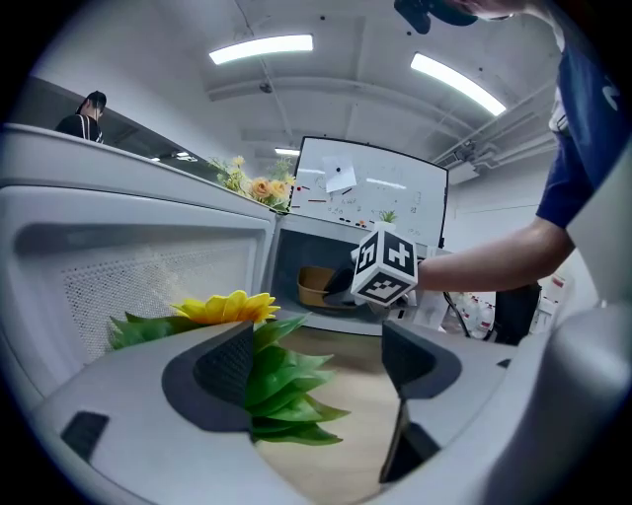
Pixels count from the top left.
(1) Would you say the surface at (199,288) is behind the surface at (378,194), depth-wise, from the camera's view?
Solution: no
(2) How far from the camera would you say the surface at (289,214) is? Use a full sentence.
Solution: Measured from the camera, the surface at (289,214) is 28.8cm away.
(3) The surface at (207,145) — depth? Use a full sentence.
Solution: The range from the camera to the surface at (207,145) is 233.4cm.
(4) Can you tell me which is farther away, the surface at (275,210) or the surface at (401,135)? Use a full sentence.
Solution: Between the surface at (275,210) and the surface at (401,135), the object deeper in the scene is the surface at (401,135).
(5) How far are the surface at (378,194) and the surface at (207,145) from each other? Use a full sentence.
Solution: Taking depth into account, the surface at (378,194) and the surface at (207,145) are 361.5cm apart.
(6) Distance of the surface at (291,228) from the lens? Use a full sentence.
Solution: In camera coordinates, the surface at (291,228) has a depth of 29.3cm.
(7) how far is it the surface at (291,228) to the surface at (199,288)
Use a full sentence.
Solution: The 3D distance between the surface at (291,228) and the surface at (199,288) comes to 19.8cm.
